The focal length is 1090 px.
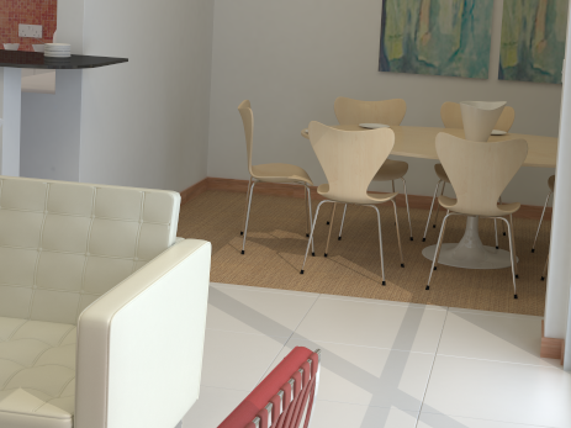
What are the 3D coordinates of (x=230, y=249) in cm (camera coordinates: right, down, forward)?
(-34, 22, 690)

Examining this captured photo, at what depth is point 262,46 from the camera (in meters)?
8.38

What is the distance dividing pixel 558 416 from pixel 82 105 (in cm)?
313

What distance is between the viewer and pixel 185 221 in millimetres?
7598

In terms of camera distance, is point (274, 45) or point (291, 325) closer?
point (291, 325)

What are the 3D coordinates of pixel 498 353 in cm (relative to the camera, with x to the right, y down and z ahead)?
(101, 66, 520)

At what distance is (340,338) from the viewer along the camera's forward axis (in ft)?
17.5

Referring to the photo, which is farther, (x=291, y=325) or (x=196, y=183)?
(x=196, y=183)

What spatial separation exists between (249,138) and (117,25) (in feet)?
3.44

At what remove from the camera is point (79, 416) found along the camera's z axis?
3221 mm

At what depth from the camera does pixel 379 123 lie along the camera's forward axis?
7.42 m

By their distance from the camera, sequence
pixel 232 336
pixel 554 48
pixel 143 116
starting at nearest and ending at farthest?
pixel 232 336
pixel 143 116
pixel 554 48

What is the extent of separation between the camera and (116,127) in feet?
21.9

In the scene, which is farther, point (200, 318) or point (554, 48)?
point (554, 48)

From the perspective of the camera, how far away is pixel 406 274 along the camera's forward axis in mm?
6510

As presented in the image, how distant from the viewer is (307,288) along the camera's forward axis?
20.2 ft

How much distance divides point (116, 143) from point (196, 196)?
176 centimetres

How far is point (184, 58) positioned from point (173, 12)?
438 millimetres

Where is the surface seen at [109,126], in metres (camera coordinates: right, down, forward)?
(-1.05, -0.53, 6.57)

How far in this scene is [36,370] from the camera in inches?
140

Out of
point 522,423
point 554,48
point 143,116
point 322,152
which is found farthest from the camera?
point 554,48

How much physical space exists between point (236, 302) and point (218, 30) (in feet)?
10.6

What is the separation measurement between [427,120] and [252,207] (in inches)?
58.0
